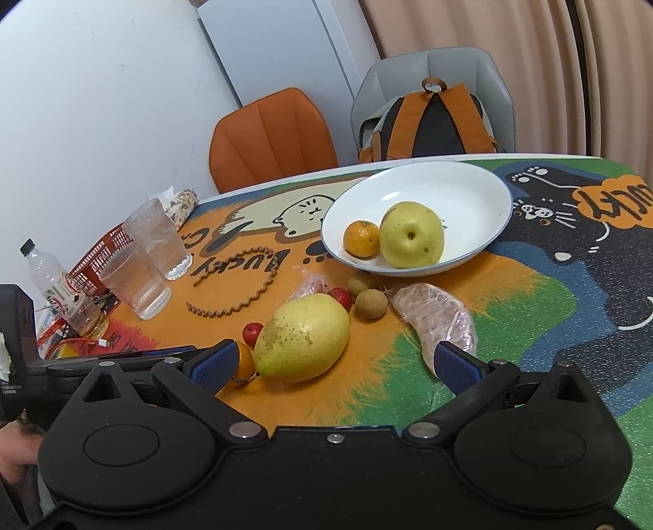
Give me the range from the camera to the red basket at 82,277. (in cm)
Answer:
Approx. 50.2 cm.
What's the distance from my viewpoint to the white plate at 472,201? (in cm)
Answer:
Approx. 31.8 cm.
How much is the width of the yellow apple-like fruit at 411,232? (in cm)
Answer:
Approx. 5.5 cm.
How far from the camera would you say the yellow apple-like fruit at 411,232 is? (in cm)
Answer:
Approx. 24.0 cm.
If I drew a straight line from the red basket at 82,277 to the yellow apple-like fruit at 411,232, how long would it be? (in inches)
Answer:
Approx. 26.7 in.
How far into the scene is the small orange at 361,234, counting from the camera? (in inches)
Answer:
Approx. 11.8 in.
